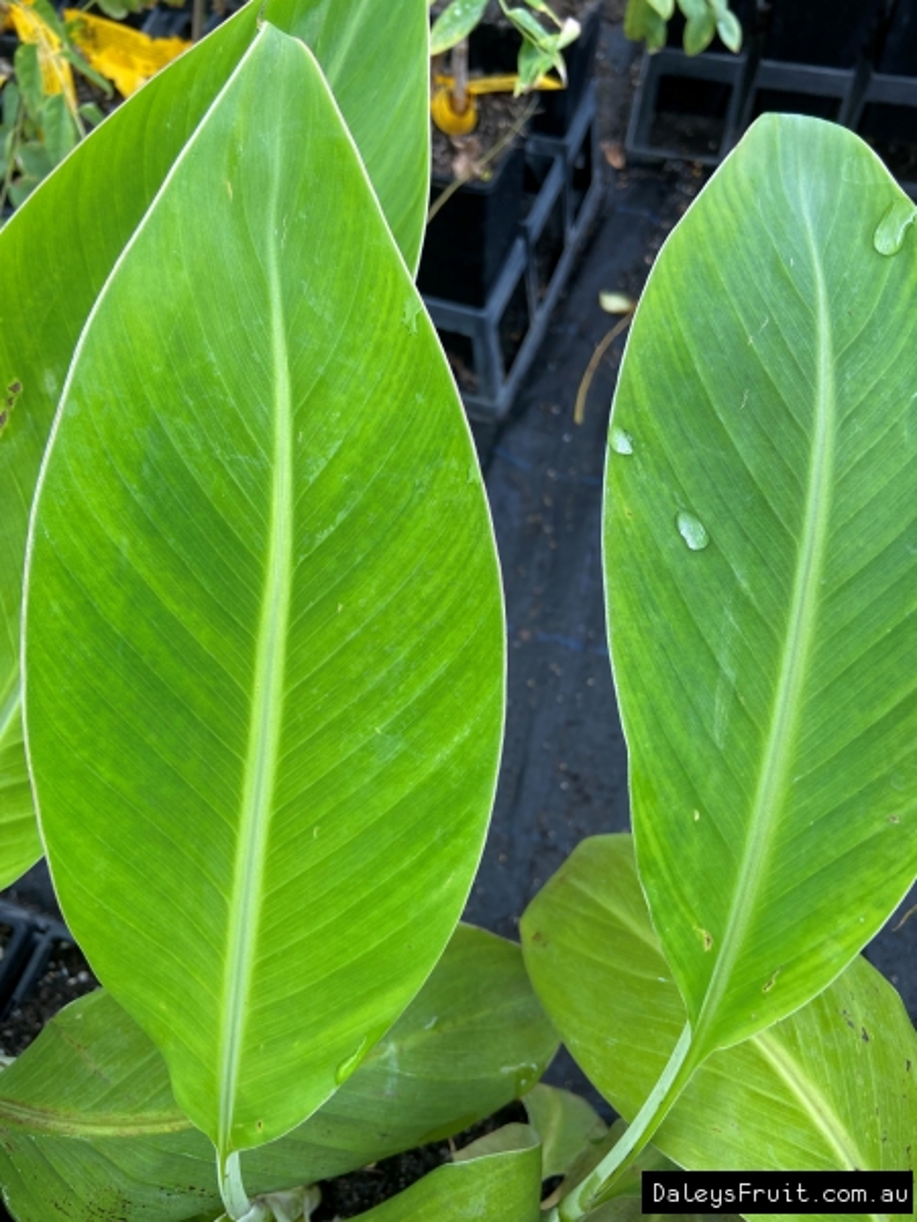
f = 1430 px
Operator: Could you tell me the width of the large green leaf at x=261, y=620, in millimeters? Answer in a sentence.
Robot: The true width of the large green leaf at x=261, y=620 is 118 millimeters.
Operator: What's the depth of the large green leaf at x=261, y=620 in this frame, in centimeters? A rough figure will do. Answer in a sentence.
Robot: The large green leaf at x=261, y=620 sits 36 centimeters from the camera.
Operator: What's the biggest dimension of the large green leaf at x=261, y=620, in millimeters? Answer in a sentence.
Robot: The estimated length of the large green leaf at x=261, y=620 is 277 millimeters.
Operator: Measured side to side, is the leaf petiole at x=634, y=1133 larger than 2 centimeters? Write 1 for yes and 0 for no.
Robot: 0
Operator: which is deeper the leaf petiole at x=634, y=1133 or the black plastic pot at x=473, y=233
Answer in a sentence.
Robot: As for the leaf petiole at x=634, y=1133 and the black plastic pot at x=473, y=233, the farther away is the black plastic pot.
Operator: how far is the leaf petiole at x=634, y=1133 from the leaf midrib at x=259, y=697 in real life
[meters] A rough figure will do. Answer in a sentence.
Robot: The segment joining the leaf midrib at x=259, y=697 and the leaf petiole at x=634, y=1133 has a length of 0.18 meters.
